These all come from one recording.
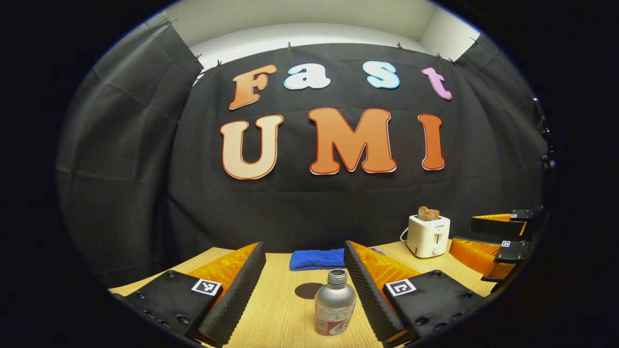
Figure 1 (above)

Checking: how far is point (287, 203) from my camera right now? About 63.4 centimetres.
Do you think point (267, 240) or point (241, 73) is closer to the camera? Point (267, 240).
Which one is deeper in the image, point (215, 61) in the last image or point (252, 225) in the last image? Point (215, 61) in the last image.
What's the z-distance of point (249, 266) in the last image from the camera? About 9.6 centimetres.
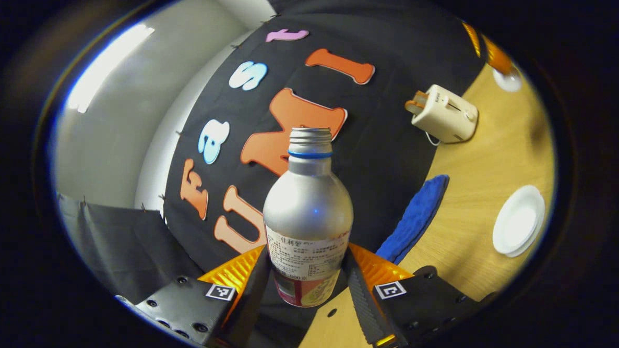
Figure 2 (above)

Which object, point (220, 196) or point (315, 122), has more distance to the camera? Point (220, 196).
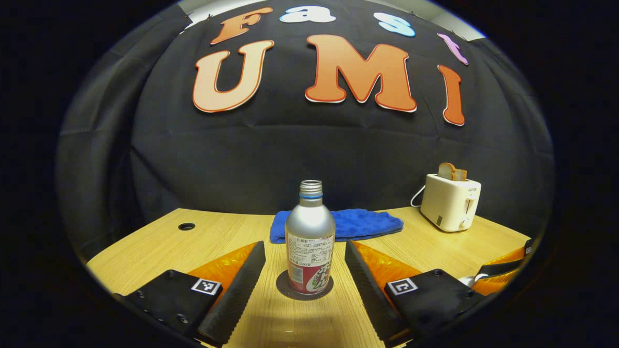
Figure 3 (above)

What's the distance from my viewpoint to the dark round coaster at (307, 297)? About 16.8 centimetres.
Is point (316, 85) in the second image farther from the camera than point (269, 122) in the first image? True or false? False.
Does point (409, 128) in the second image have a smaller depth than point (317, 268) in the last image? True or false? False.
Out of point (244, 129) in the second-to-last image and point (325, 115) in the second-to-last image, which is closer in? Point (325, 115) in the second-to-last image.
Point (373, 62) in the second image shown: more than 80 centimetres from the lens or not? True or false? False.
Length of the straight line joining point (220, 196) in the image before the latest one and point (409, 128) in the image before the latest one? About 82.2 centimetres.
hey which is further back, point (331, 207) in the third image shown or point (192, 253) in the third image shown Point (331, 207) in the third image shown.
